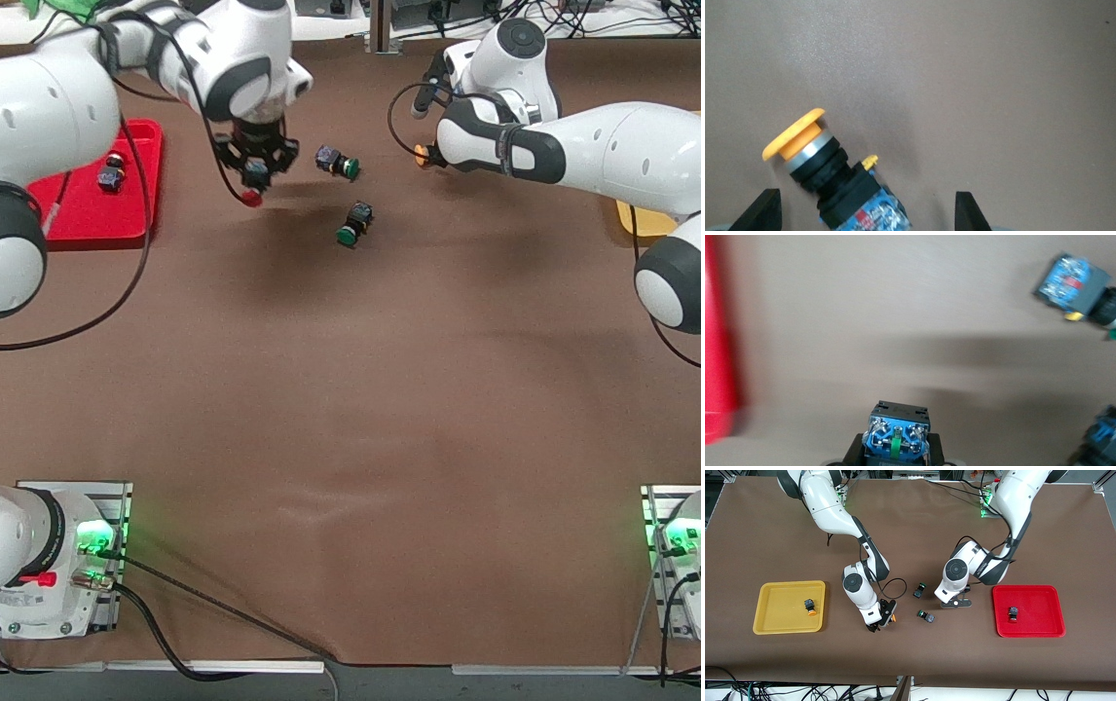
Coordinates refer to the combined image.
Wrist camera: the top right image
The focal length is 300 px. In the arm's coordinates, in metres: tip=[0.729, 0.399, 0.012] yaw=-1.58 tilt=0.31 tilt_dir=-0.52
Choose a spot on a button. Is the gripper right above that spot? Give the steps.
Button: at (830, 183)
Going straight down, the gripper lands at: (870, 197)
Gap right in the picture ≈ -0.021 m
Gap up in the picture ≈ 0.011 m
Picture right, in the arm's axes = (cos(yaw), sin(yaw)) = (cos(-1.58), sin(-1.58)) = (-0.009, -1.000)
Picture up, in the arm's axes = (-sin(yaw), cos(yaw)) = (1.000, -0.009)
Move = gap right × picture right + gap up × picture up = -0.021 × (-0.009, -1.000) + 0.011 × (1.000, -0.009) = (0.011, 0.021) m
New position = tip + move = (0.729, 0.399) + (0.011, 0.021) = (0.740, 0.420) m
Distance to move = √(0.011² + 0.021²) = 0.024 m
Lined up (within 0.02 m)? 0.024 ≥ 0.02, so no
